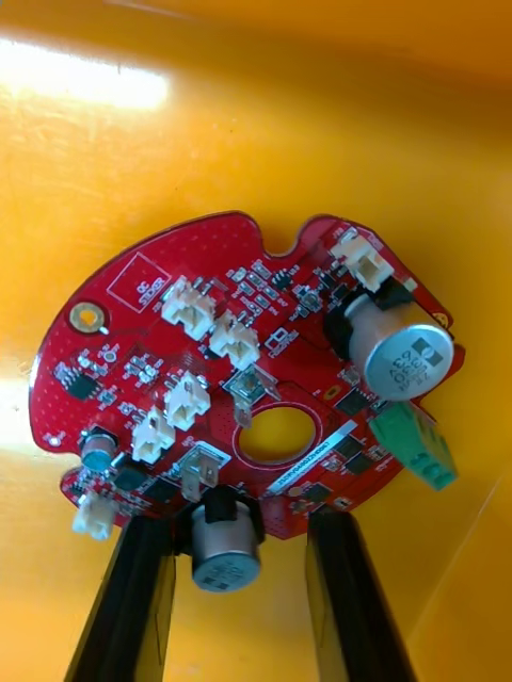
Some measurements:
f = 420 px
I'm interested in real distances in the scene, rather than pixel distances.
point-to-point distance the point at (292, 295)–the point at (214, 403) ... 3.0 centimeters
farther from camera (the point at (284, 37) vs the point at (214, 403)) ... the point at (214, 403)
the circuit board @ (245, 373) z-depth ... 8.8 centimeters
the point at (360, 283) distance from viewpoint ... 8.1 centimeters
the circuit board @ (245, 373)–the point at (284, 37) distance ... 6.2 centimeters
